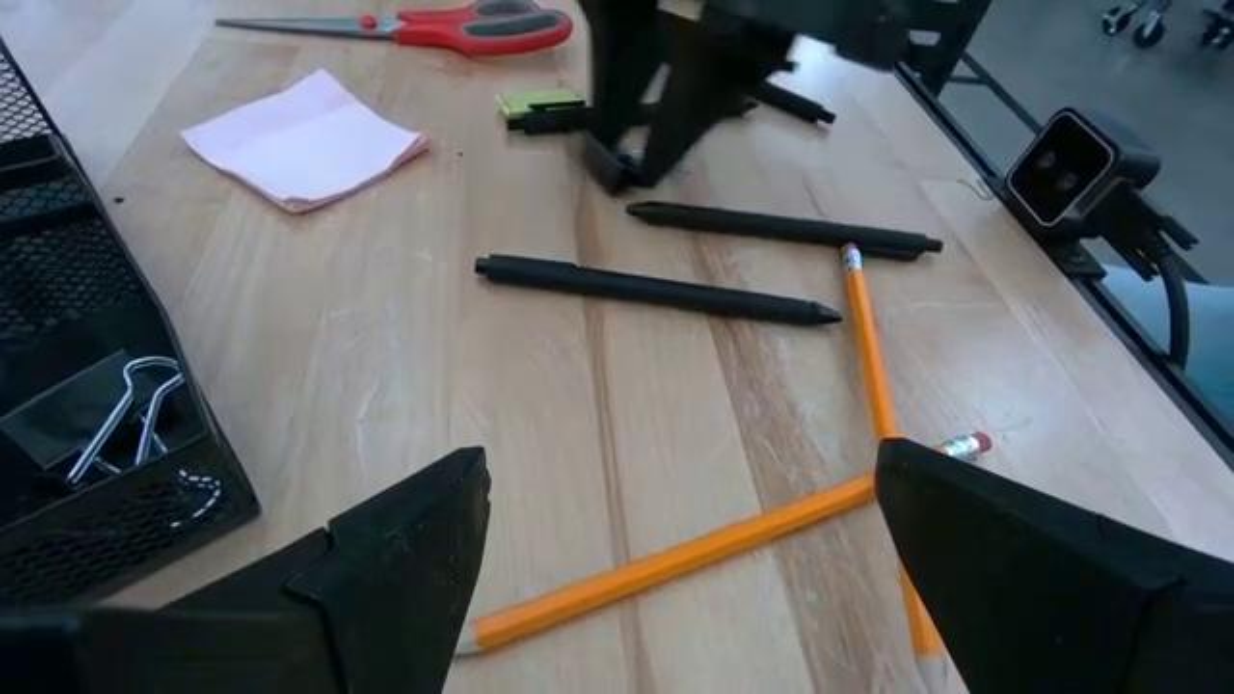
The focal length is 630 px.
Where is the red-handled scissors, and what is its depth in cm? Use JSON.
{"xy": [494, 27], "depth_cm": 35.9}
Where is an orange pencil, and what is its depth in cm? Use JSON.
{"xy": [598, 590], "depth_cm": 16.3}
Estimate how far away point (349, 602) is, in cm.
6.3
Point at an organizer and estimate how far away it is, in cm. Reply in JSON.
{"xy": [91, 531], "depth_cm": 13.7}
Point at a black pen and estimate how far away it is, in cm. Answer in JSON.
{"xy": [554, 276], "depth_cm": 23.7}
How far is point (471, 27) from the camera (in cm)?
35.6
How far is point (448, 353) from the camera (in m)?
0.212
